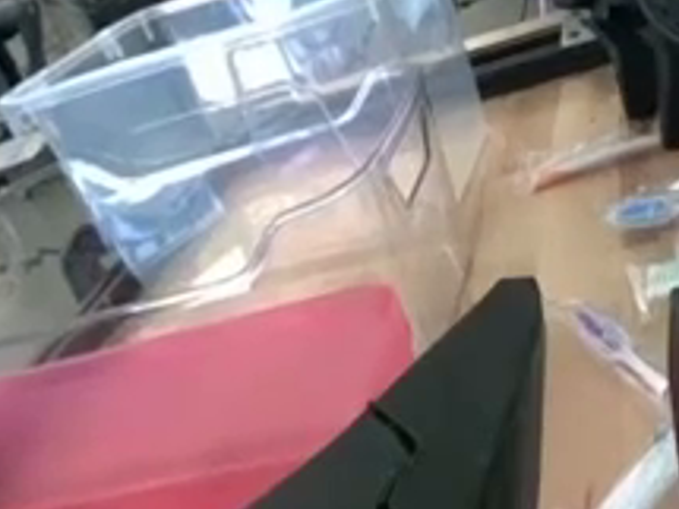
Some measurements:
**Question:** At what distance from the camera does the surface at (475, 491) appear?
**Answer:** Approx. 0.065 m.

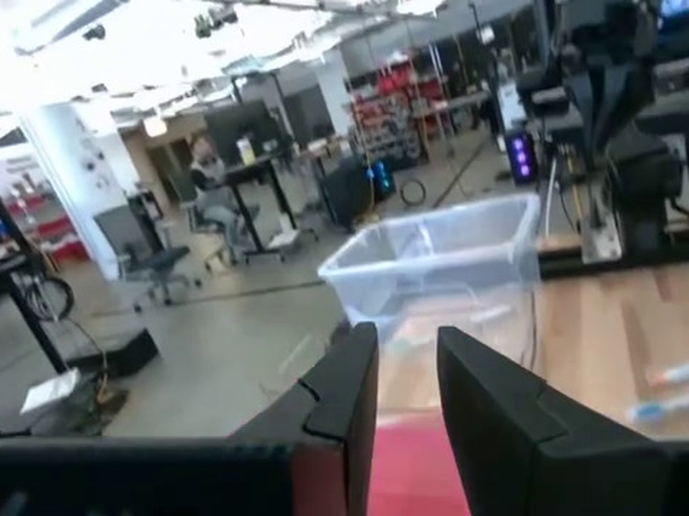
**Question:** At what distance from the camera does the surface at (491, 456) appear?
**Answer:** Approx. 0.071 m.

